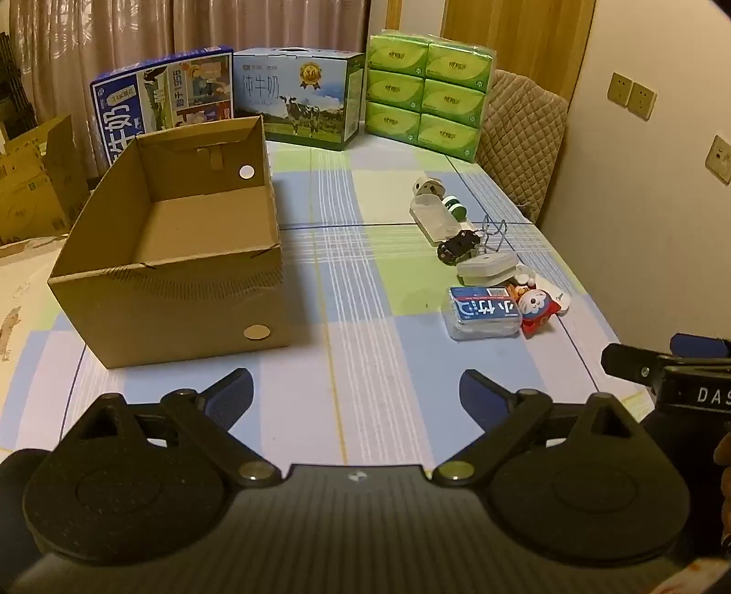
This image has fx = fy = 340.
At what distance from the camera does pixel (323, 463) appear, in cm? It's 26.1 centimeters away.
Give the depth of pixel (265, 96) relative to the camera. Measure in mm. Pixel (265, 96) sits about 614 millimeters away.
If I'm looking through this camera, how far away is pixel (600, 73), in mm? 673 millimeters or so.
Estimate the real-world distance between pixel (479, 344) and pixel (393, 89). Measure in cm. Looks like 57.5 centimeters.
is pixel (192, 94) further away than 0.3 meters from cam yes
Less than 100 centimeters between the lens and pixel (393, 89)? yes
